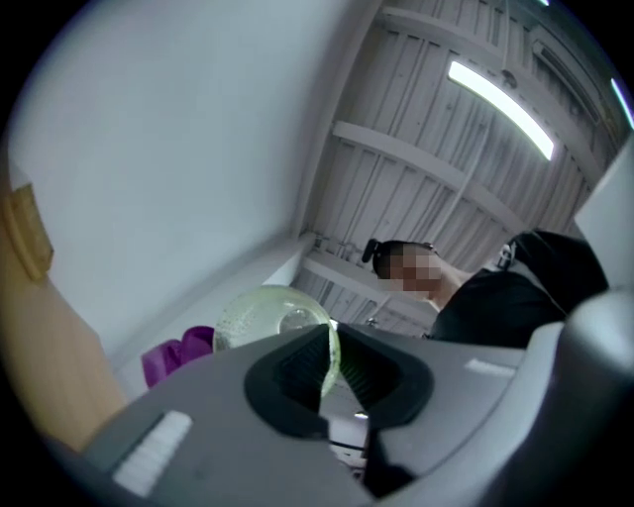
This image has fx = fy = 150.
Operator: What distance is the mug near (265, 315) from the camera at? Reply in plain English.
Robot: I'd estimate 118 mm.
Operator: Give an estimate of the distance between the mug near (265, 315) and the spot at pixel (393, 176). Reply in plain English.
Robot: Just about 1624 mm.
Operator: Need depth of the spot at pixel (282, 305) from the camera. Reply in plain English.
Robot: 120 mm, roughly.
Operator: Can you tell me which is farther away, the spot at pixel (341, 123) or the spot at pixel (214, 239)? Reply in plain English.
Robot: The spot at pixel (341, 123) is the farther one.
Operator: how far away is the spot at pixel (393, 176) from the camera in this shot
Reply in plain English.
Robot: Its depth is about 1327 mm.
